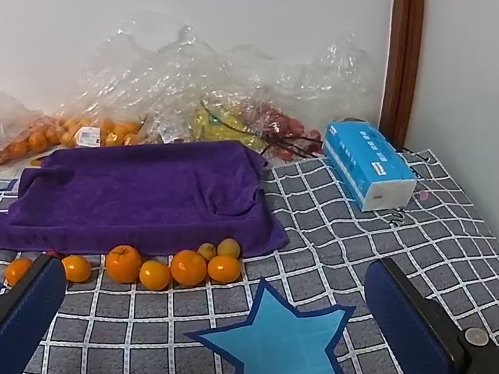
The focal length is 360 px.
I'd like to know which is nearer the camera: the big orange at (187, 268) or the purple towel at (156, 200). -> big orange
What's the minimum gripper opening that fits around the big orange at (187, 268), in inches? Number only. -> 1.6
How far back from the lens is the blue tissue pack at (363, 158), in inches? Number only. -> 18.6
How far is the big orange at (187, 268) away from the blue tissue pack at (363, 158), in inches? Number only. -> 11.3
